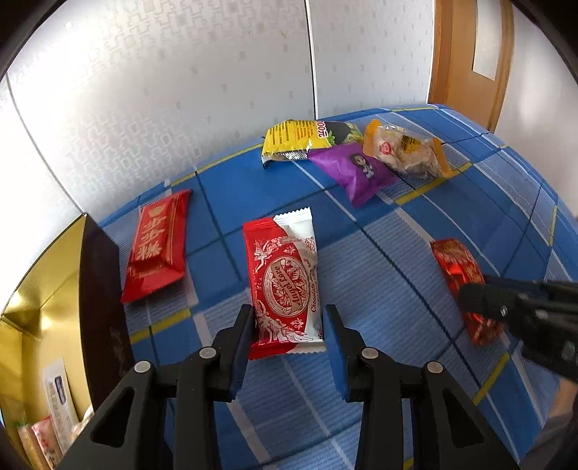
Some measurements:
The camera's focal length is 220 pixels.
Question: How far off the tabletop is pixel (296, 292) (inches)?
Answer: approximately 0.7 inches

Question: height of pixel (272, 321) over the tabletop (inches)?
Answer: approximately 0.7 inches

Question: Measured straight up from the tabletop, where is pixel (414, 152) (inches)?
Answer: approximately 1.0 inches

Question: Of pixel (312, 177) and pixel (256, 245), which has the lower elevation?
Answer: pixel (312, 177)

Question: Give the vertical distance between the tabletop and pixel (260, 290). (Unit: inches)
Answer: approximately 0.8 inches

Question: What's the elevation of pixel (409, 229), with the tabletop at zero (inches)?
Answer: approximately 0.0 inches

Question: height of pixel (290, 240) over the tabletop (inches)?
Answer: approximately 0.9 inches

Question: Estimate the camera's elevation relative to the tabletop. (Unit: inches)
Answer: approximately 5.1 inches

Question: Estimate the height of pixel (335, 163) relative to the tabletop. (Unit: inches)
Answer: approximately 1.0 inches

